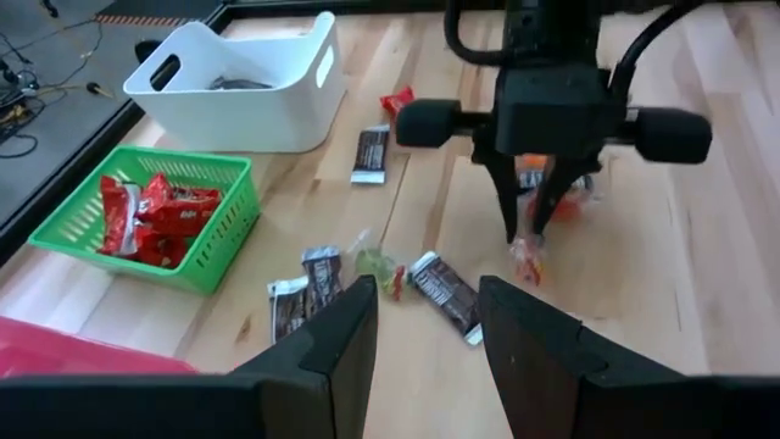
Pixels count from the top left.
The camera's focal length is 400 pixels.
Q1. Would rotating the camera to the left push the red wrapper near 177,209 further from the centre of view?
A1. No

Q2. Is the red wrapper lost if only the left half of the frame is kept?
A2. No

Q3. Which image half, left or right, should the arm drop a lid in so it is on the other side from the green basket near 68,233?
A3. Right

